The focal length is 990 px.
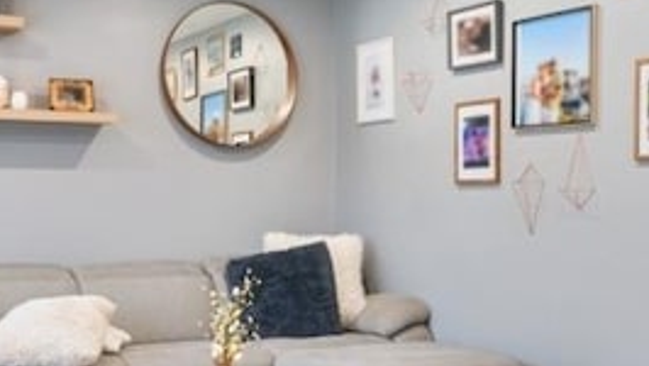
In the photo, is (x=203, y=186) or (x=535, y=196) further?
(x=203, y=186)

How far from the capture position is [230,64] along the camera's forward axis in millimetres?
5451

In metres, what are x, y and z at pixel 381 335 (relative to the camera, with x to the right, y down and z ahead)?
(0.28, 0.74, 4.81)

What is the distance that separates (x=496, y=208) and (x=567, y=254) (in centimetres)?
48

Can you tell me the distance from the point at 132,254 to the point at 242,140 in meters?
0.89

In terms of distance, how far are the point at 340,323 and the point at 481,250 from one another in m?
0.80

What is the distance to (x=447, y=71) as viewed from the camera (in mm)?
4874

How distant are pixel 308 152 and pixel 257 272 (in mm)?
1022

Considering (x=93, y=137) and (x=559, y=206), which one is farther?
(x=93, y=137)

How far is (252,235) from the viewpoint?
5487 mm

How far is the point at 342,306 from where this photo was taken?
4.98 meters

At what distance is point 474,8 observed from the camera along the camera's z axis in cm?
470

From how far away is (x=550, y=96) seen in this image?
14.1ft

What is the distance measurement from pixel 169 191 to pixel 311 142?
2.99ft

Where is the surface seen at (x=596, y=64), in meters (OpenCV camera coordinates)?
(1.08, -0.47, 4.09)

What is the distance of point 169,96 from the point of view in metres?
5.23

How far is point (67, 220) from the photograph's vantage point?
4953 mm

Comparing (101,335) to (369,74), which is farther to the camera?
(369,74)

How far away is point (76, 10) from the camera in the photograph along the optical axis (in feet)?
16.4

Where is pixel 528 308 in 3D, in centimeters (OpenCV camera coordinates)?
(88, 55, 435)

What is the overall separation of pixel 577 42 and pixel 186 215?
222 centimetres
